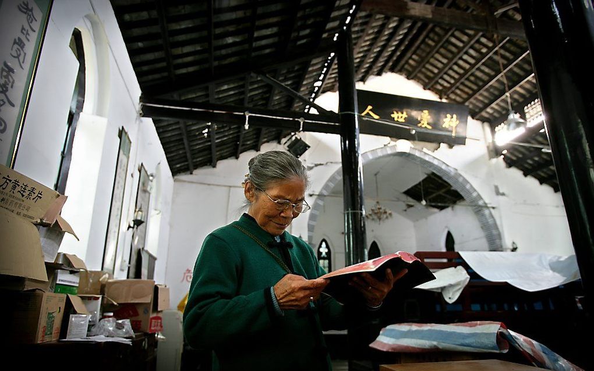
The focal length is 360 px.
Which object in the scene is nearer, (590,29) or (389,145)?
(590,29)

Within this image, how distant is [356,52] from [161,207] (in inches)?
226

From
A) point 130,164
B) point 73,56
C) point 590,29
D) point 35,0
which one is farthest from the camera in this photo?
point 130,164

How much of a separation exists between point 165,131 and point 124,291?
4.23m

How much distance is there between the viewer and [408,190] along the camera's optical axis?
522 inches

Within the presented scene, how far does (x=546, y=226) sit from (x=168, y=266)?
10.3 metres

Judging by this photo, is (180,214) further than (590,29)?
Yes

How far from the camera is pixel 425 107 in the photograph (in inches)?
294

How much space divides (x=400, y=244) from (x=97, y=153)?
12702 millimetres

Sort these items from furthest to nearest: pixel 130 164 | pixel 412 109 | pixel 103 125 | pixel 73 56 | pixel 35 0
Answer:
pixel 412 109, pixel 130 164, pixel 103 125, pixel 73 56, pixel 35 0

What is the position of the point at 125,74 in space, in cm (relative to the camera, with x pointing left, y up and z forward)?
(219, 141, 457)

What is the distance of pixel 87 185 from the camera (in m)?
3.59

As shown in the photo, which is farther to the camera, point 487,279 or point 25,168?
point 487,279

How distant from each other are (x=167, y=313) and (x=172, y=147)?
345 cm

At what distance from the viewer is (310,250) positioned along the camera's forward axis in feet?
5.03

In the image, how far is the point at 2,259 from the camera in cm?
155

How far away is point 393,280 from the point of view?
1.22 meters

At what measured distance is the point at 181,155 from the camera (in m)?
8.29

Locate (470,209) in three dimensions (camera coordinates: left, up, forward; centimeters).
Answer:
(-540, -75, 1118)

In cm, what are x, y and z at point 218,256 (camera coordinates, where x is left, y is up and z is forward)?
(25, -22, 112)

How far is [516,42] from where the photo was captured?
27.1ft

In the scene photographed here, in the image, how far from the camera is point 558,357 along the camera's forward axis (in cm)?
203

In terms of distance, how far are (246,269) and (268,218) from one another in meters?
0.23
